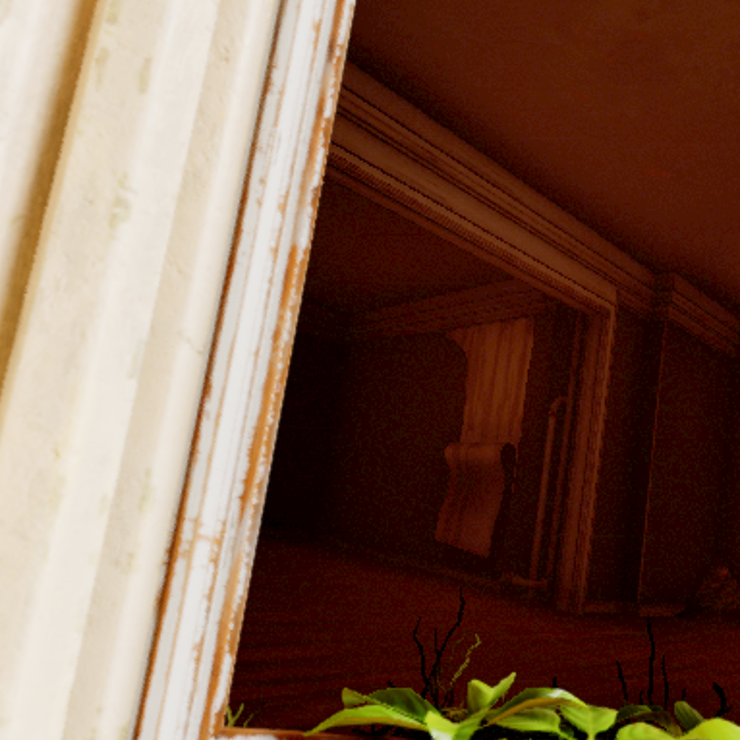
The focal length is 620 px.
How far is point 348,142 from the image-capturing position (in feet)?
15.0

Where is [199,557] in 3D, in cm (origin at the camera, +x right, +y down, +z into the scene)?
(-16, 18, 62)

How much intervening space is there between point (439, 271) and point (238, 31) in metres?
7.57

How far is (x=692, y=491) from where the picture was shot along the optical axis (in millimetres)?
6948

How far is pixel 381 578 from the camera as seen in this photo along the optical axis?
6603mm

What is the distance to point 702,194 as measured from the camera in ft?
16.8

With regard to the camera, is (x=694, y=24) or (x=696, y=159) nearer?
(x=694, y=24)

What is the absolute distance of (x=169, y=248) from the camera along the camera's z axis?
644 millimetres

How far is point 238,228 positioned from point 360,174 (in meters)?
4.15

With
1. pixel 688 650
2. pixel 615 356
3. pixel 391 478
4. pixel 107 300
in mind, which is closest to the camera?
pixel 107 300

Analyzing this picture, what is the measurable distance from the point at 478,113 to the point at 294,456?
683 centimetres

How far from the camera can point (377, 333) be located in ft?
33.5

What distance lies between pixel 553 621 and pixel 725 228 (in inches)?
158

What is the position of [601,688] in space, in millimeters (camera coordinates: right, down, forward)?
(1311, 1805, 3212)

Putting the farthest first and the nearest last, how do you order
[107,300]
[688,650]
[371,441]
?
[371,441]
[688,650]
[107,300]

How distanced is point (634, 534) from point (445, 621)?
2906mm

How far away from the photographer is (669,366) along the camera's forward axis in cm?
675

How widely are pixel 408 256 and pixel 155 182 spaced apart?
7414 mm

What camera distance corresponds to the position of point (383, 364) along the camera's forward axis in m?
9.89

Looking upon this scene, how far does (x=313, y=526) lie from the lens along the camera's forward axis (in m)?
10.4

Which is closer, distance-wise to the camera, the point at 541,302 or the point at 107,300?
the point at 107,300

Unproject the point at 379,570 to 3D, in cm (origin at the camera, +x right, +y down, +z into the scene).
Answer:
(14, 240, 724)

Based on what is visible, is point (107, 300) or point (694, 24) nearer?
point (107, 300)
